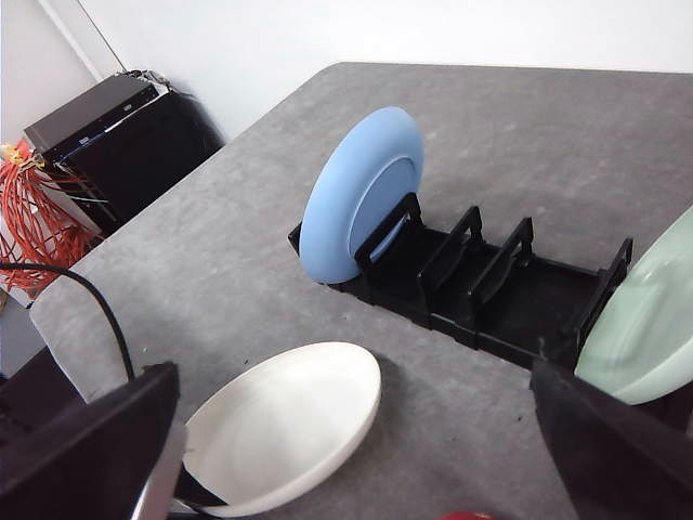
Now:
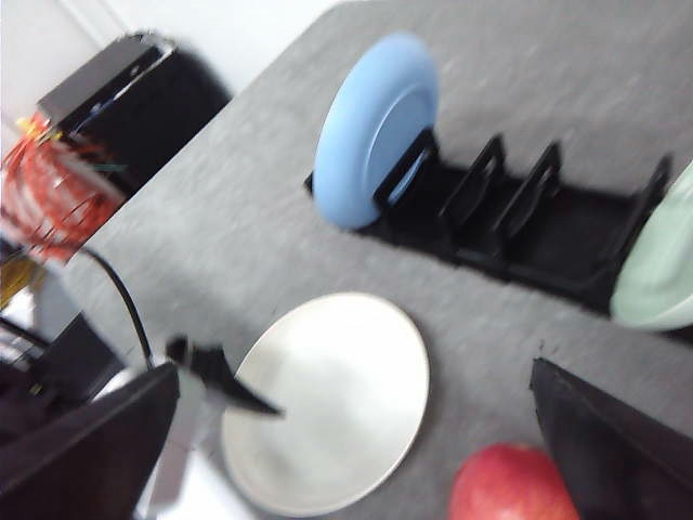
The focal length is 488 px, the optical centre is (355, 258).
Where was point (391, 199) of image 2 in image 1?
[371, 258]
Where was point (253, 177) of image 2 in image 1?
[238, 223]
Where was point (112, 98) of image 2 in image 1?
[102, 131]
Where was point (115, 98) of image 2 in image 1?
[105, 132]
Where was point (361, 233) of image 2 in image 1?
[340, 288]
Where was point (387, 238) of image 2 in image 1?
[365, 295]
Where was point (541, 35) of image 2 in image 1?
[520, 114]
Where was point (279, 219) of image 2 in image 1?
[260, 267]
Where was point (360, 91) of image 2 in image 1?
[348, 157]
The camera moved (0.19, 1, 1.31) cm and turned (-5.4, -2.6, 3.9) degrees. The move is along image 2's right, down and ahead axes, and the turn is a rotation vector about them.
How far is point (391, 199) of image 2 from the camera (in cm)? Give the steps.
Match in image 1: (371, 258)
Lens distortion: small
Corrected for the turn = (371, 258) rotated by (5.4, 2.6, -3.9) degrees = (392, 210)
Disparity in y = 210 - 199 = 11 px
Pixels from centre = 210 - 258 = -48 px
Depth = (focal length * move down - pixels from centre * move ahead) / disparity = (488 * 1 - (-48) * 1.31) / 11 = (488 - (-62.88)) / 11 = 550.88 / 11 = 50.1 cm
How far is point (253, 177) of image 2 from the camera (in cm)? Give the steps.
Match in image 1: (238, 223)
Lens distortion: small
Corrected for the turn = (238, 223) rotated by (5.4, 2.6, -3.9) degrees = (256, 184)
Disparity in y = 184 - 177 = 7 px, too small to triangulate
Depth by eye ~ 75.4 cm
